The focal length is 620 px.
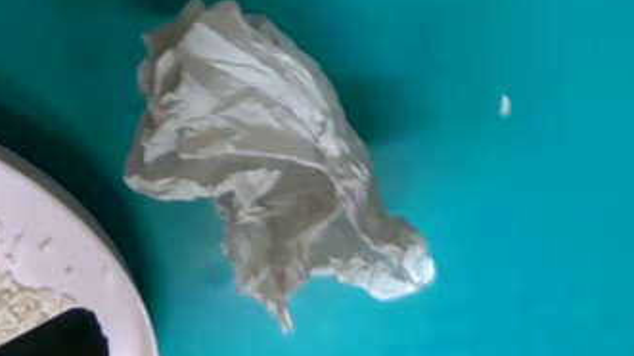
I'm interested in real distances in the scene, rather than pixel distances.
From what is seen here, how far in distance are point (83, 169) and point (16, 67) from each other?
0.117 ft

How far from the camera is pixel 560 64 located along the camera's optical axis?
196 mm

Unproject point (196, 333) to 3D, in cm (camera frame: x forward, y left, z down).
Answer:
(23.6, 4.2, 5.6)

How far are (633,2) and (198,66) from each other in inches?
5.60

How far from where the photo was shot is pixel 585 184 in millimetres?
219

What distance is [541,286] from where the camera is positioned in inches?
9.39

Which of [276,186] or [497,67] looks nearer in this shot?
[276,186]

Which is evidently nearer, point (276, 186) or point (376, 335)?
point (276, 186)

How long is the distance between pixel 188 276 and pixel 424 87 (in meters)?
0.103

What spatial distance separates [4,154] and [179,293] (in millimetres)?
76

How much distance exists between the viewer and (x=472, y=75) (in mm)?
196

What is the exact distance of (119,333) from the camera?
0.228 meters

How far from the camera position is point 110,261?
19.0 cm

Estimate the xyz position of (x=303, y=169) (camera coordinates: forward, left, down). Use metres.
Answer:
(0.154, 0.003, -0.002)

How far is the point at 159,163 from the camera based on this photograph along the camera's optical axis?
147 millimetres

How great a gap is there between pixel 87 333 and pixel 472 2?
14.2 centimetres

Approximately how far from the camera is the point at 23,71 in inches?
7.33

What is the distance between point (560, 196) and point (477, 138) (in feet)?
0.137

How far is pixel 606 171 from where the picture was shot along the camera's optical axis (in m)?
0.217

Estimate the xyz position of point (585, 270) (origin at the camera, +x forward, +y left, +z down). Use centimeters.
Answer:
(23.7, -10.5, 3.7)

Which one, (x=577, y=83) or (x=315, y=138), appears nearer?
(x=315, y=138)

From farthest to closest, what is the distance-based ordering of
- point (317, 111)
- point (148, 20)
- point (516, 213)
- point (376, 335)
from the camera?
point (376, 335)
point (516, 213)
point (148, 20)
point (317, 111)

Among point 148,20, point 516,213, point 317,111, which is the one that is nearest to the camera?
point 317,111
